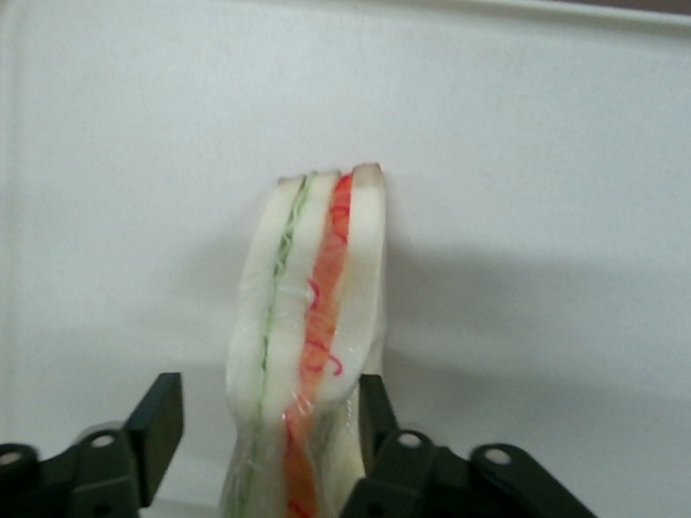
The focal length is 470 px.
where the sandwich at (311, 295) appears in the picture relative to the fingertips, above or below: above
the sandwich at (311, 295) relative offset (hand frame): 1.3 cm right; 3.5 cm up; 0.2 cm back
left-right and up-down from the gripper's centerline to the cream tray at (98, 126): 8.1 cm left; 9.5 cm up
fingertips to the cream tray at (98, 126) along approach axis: 6.3 cm
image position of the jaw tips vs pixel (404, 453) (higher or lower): higher
